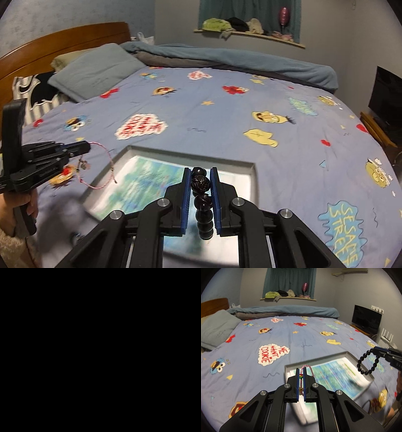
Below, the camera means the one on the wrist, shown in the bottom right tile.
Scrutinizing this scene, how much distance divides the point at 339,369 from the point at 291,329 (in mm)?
452

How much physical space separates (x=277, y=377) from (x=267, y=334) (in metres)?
0.36

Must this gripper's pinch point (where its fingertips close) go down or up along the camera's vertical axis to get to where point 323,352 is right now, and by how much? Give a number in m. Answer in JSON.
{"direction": "up", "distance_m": 0.030}

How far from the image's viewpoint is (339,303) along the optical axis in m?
1.81

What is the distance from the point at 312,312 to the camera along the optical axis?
3.432 feet

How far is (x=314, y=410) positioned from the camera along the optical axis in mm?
154

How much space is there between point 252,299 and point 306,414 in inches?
95.60

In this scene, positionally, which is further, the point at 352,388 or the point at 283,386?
the point at 352,388

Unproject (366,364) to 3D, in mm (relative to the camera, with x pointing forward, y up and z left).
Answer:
(295, -69, -344)

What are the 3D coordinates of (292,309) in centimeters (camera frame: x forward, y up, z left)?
(99.1, 59.2, 12.8)

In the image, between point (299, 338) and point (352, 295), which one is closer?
point (299, 338)

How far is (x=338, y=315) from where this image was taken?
3.680ft

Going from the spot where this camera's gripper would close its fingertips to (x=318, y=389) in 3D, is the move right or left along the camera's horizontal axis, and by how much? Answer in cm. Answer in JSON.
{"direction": "right", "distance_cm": 1.7}

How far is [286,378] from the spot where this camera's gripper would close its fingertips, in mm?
109

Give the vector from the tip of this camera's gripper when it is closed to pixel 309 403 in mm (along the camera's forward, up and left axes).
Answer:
(42, -105, -21)

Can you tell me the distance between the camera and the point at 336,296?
6.114 ft

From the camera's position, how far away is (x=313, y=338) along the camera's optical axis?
47.9 cm

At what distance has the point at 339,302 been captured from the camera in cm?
183.4

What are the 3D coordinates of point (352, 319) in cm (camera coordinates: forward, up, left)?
(142.1, 74.3, -118.7)

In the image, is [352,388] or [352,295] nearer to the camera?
[352,388]

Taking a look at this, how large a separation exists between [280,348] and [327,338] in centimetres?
30.4

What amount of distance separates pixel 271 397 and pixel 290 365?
19.1cm

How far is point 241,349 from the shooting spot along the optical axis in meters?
0.32

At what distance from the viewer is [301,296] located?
207.2cm

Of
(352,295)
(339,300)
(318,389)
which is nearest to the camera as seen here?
(318,389)

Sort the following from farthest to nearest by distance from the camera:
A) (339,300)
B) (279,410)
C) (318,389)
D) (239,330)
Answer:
1. (339,300)
2. (239,330)
3. (318,389)
4. (279,410)

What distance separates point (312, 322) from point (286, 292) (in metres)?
1.80
